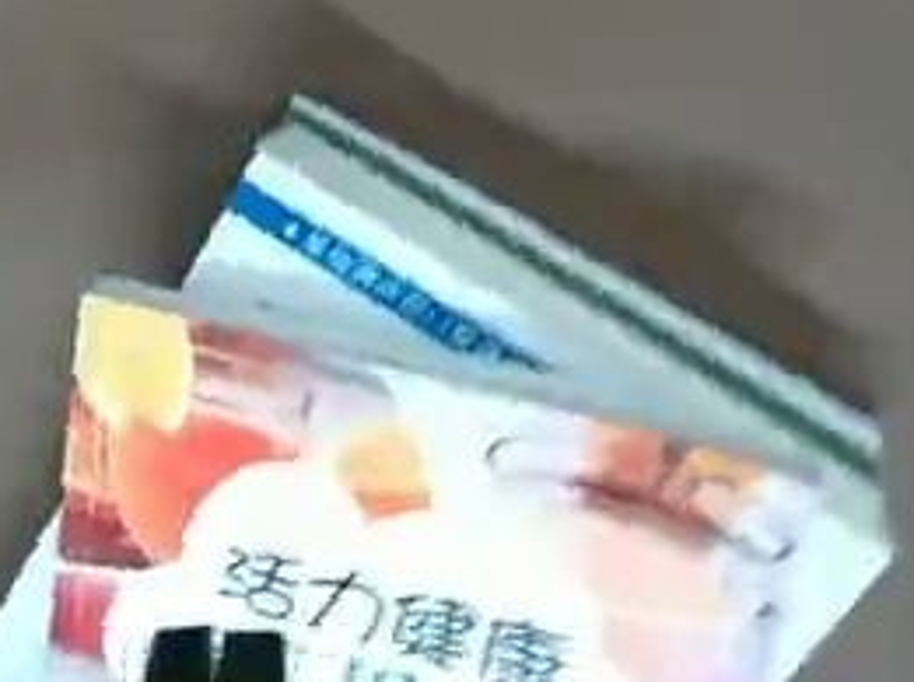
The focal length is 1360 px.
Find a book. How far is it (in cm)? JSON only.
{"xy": [516, 582], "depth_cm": 31.4}
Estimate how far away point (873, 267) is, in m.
0.333
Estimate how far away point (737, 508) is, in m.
0.298
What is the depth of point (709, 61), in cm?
33.2
